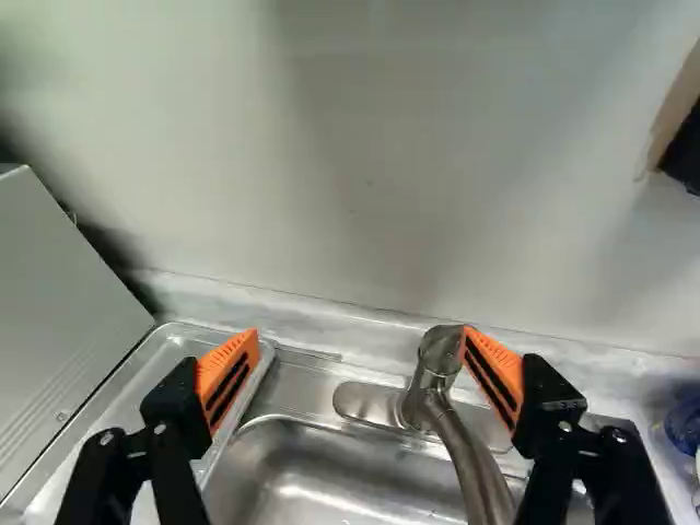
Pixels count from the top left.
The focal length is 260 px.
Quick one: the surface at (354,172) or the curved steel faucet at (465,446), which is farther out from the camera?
The surface at (354,172)
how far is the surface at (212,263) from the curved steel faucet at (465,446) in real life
About 40.2 cm
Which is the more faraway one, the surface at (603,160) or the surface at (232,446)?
The surface at (232,446)
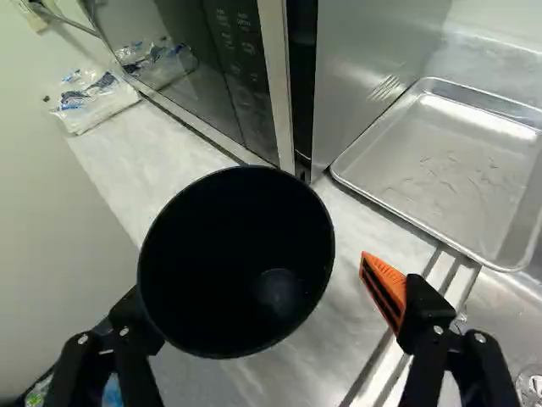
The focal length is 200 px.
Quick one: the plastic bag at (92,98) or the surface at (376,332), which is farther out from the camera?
The plastic bag at (92,98)
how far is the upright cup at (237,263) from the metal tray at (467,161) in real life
About 34.8 cm
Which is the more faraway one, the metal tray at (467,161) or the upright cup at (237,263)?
The metal tray
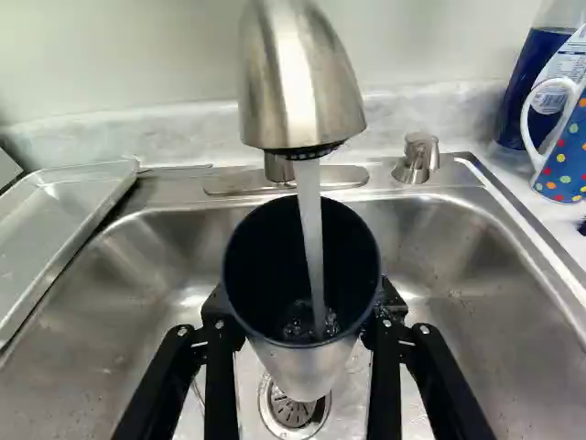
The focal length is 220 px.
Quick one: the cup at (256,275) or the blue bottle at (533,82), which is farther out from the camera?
The blue bottle
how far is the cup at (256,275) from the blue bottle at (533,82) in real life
About 37.3 cm
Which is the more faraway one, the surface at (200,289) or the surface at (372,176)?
The surface at (200,289)
